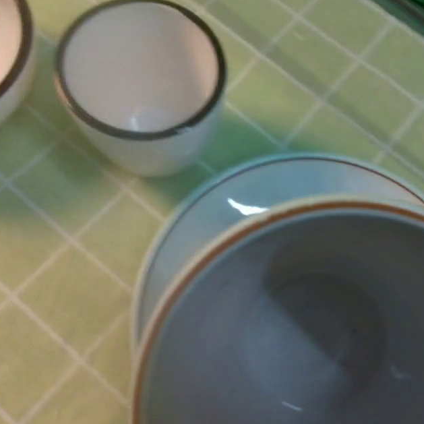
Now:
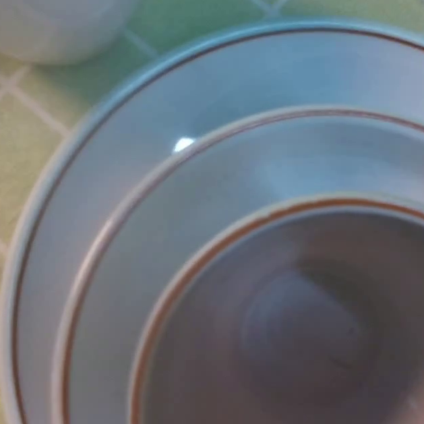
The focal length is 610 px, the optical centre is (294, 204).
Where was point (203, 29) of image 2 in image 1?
[242, 156]
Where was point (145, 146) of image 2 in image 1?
[210, 225]
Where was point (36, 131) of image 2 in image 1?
[142, 216]
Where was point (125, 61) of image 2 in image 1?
[195, 175]
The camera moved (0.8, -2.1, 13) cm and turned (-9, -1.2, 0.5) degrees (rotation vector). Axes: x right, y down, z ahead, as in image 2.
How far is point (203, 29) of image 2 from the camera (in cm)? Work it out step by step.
Same point in image 1: (242, 156)
Lens distortion: small
With the camera's turn undone = (242, 156) rotated by (9, 1.2, -0.5) degrees = (253, 58)
Shift in x = 253 - 203 = 50 px
Pixels from centre = 253 - 294 = -41 px
Depth = (focal length * move right - pixels from centre * move ahead) / shift = (610 * 0.8 - (-41) * 13) / 50 = (488 - (-533)) / 50 = 1021 / 50 = 20.4 cm
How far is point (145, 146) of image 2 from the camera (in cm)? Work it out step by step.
Same point in image 1: (210, 225)
Lens distortion: small
With the camera's turn undone = (210, 225) rotated by (9, 1.2, -0.5) degrees = (222, 130)
Shift in x = 222 - 145 = 77 px
Pixels from centre = 222 - 294 = -72 px
Depth = (focal length * move right - pixels from centre * move ahead) / shift = (610 * 0.8 - (-72) * 13) / 77 = (488 - (-936)) / 77 = 1424 / 77 = 18.5 cm
